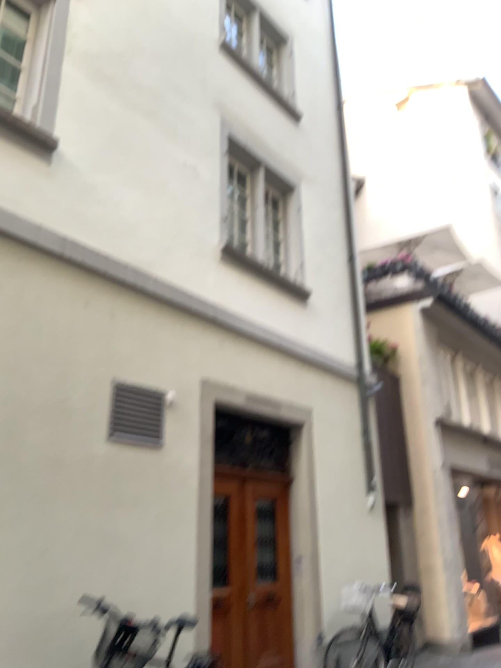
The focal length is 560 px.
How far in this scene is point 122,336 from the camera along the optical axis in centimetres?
482

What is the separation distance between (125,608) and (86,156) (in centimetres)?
371

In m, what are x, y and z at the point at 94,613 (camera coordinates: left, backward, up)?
(1.10, -3.94, -1.97)

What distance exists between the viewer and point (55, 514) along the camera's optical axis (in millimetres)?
3936

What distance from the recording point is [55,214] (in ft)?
14.9

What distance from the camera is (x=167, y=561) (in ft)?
15.3

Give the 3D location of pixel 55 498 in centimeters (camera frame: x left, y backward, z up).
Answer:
(138, -397, -117)

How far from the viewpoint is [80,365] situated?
14.5 ft

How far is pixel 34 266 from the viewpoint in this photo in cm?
427

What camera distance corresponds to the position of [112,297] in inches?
190

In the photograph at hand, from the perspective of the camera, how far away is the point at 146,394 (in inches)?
193

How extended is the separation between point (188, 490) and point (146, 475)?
50 cm

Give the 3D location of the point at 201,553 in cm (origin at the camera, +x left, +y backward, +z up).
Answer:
(45, -497, -195)

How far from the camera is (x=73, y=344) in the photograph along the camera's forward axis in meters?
4.40
